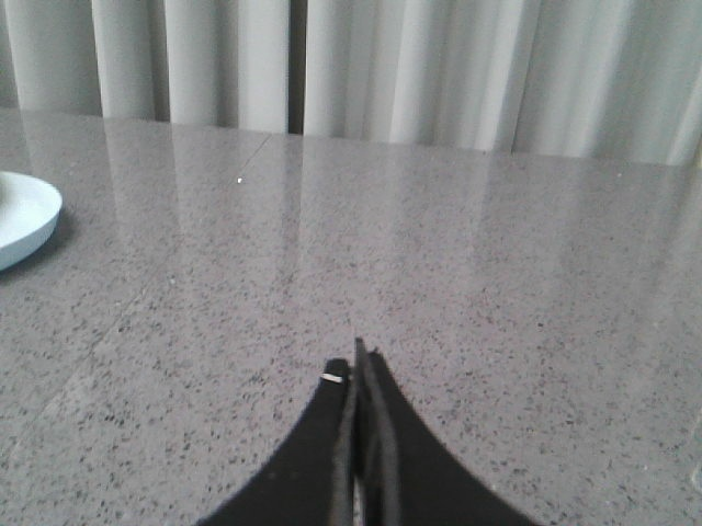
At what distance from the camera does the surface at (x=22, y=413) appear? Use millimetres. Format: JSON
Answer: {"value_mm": 224}
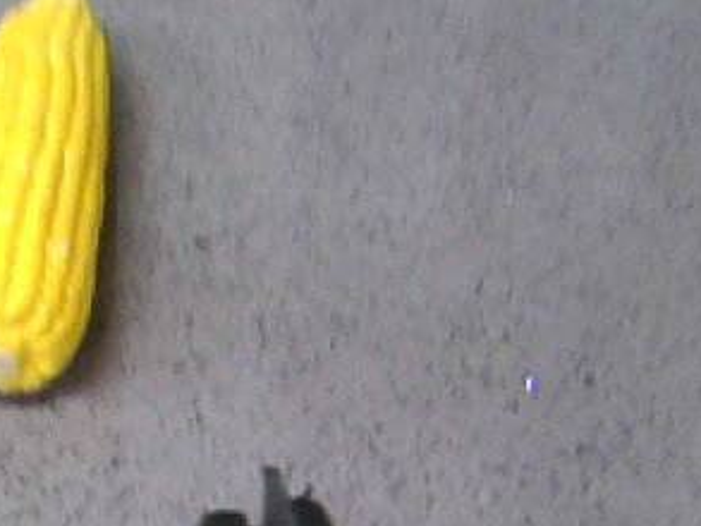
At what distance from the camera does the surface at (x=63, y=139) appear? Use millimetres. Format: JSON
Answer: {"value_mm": 345}
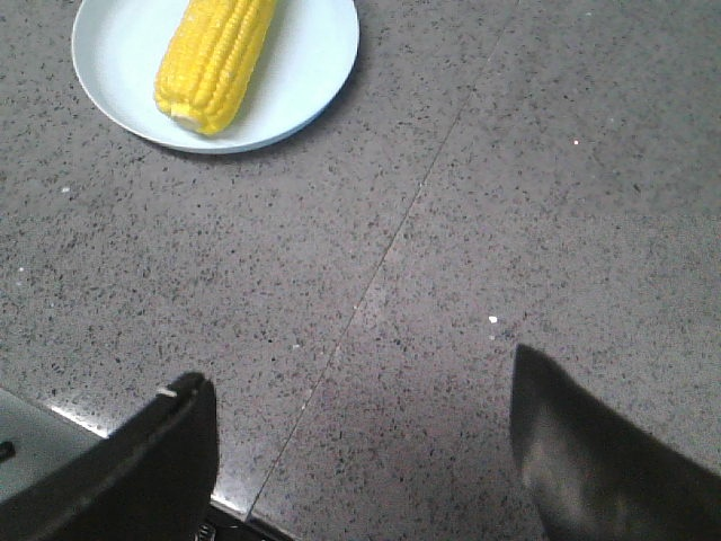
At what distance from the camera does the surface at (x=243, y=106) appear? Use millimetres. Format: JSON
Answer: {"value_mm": 362}
